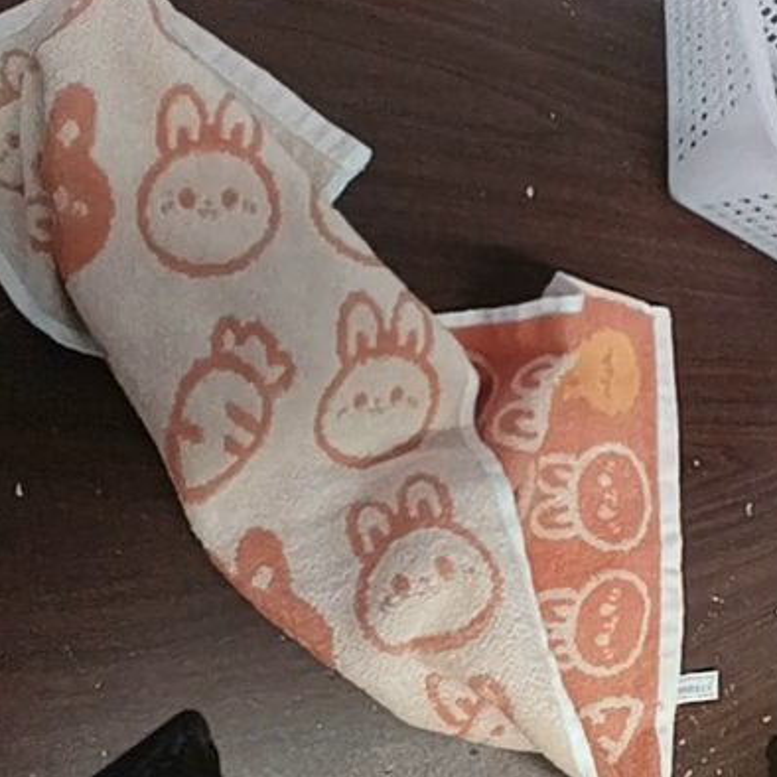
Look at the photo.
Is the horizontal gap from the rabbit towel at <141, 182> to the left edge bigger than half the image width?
no

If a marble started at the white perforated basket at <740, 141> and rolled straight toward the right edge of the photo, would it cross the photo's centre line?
no

